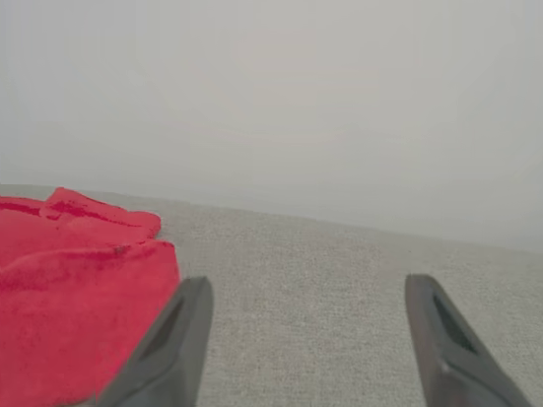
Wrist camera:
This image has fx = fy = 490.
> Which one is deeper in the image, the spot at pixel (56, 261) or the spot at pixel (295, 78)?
spot at pixel (295, 78)
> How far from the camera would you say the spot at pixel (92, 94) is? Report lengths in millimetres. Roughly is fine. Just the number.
558
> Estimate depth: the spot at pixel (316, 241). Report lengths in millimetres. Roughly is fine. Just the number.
385
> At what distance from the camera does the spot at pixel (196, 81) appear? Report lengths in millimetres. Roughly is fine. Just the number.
547
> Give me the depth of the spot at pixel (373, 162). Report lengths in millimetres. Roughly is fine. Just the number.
589
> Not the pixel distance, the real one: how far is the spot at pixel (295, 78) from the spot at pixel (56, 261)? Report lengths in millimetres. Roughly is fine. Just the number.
360
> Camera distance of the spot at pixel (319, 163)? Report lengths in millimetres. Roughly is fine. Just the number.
590
